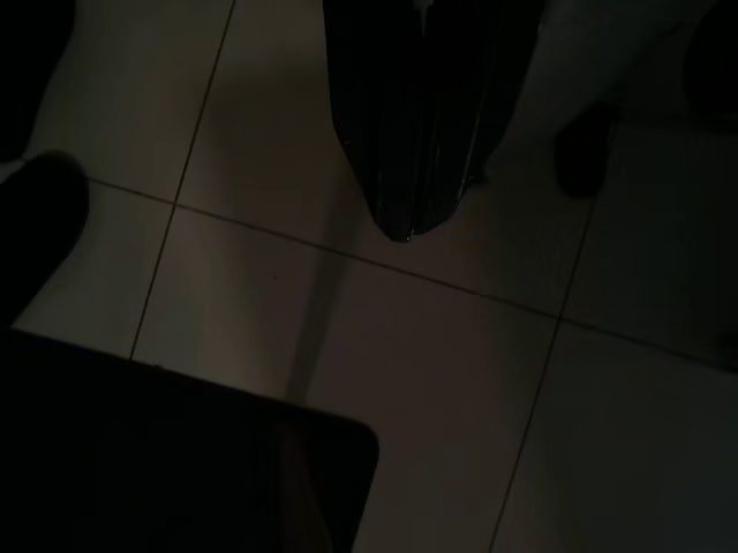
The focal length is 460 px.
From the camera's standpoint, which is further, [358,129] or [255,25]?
[255,25]

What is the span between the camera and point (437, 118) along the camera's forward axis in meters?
0.075

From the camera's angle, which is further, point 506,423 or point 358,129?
point 506,423

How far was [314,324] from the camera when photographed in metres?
0.651

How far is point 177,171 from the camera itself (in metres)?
0.640

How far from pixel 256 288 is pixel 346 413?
220mm

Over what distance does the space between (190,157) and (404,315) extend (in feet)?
1.220

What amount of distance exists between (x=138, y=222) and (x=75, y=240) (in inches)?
3.53

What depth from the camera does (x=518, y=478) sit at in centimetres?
67.4

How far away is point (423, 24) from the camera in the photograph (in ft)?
0.223

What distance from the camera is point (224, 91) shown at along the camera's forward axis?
0.634m

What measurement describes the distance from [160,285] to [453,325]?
419 millimetres

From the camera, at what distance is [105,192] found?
0.640m

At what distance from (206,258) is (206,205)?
74mm

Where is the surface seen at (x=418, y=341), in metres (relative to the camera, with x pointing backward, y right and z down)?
(-0.654, 0.074, 0.083)

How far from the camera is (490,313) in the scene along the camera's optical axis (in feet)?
2.138

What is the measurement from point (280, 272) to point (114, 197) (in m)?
0.255

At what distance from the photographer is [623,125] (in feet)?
2.067

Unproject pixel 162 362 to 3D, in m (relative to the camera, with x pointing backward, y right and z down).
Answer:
(-0.650, -0.290, 0.113)

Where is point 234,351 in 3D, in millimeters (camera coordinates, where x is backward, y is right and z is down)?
(-652, -186, 98)
